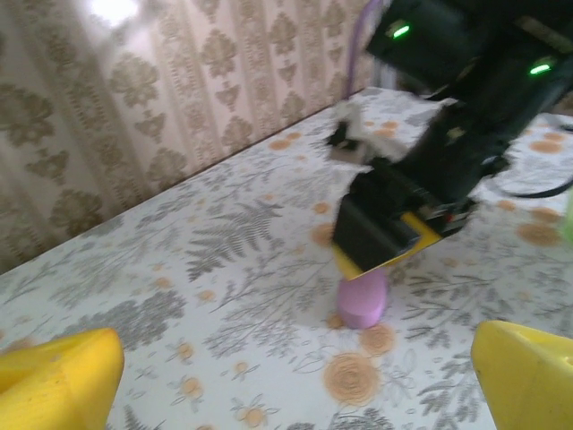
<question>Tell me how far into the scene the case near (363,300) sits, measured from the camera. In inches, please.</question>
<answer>11.5 in</answer>
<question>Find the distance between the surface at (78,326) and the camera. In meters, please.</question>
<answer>0.341 m</answer>
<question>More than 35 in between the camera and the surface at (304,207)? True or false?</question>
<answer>false</answer>
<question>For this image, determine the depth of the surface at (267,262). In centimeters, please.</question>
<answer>38.3 cm</answer>
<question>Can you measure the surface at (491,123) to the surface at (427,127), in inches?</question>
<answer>1.7 in</answer>
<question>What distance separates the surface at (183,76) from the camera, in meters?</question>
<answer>0.516 m</answer>
